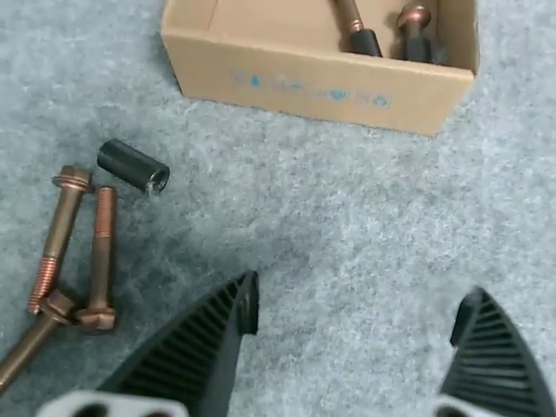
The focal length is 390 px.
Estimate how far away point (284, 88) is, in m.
0.21
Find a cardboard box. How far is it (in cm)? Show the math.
Pixel: (321, 82)
Edge pixels: (173, 67), (478, 67)
Apparent span = 478 - 173 = 305 px
Actual span ≈ 15.5 cm
Distance = focal length * actual span / apparent span = 390 * 15.5 / 305 = 19.8 cm
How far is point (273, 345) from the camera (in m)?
0.19
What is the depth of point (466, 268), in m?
0.20
